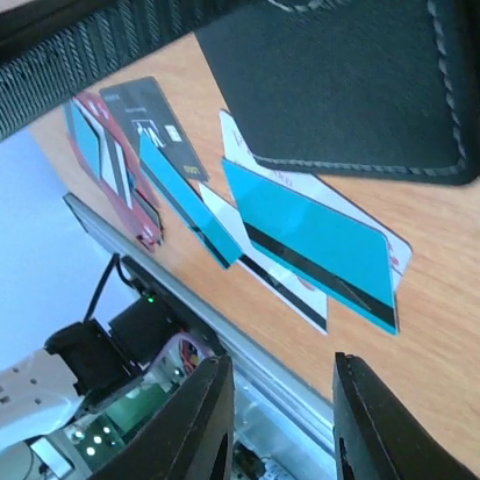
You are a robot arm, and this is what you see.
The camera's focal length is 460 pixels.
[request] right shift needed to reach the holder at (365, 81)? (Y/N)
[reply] Y.
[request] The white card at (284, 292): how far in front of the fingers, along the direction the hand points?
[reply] Counting only the direction the gripper points, the white card at (284, 292) is ahead of the jaw tips by 12.5 centimetres.
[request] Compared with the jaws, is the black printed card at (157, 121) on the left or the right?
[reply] To grasp the black printed card at (157, 121), the jaws have to slide left.
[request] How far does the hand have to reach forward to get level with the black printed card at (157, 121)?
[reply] Looking down the gripper's axis, the fingertips are behind the black printed card at (157, 121) by 14.9 centimetres.
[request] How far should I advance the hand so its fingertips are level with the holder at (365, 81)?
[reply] Projected onto the approach axis, the distance from the fingertips to the holder at (365, 81) comes to 1.6 centimetres.
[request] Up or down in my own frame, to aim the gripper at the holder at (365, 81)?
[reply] To aim directly at the holder at (365, 81), the end effector must shift, in its own frame, up.
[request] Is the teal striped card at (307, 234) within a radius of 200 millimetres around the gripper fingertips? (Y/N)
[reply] Y.
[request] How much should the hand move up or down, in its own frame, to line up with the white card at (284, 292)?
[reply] In the gripper's own frame, the vertical correction needed to align with the white card at (284, 292) is 6.6 centimetres down.
